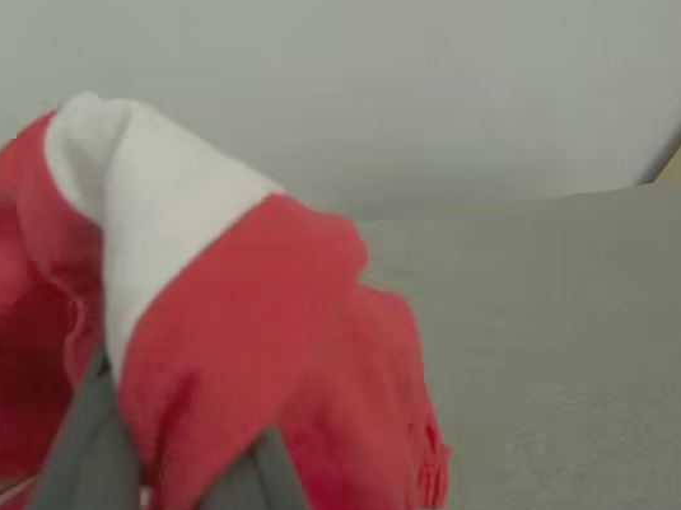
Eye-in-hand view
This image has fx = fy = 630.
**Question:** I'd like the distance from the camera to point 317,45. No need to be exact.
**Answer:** It's 540 millimetres away.

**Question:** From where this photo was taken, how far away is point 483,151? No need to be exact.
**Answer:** It's about 777 millimetres away.

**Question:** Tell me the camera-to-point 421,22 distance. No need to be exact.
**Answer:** Point 421,22 sits about 591 millimetres away.

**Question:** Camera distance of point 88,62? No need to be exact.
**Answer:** Close to 430 millimetres.

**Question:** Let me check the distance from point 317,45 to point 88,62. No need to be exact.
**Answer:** Looks like 202 millimetres.

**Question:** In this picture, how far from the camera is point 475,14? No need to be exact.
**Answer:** I'd estimate 621 millimetres.

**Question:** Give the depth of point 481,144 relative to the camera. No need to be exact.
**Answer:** It's about 765 millimetres away.

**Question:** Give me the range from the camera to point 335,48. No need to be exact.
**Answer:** 553 millimetres.

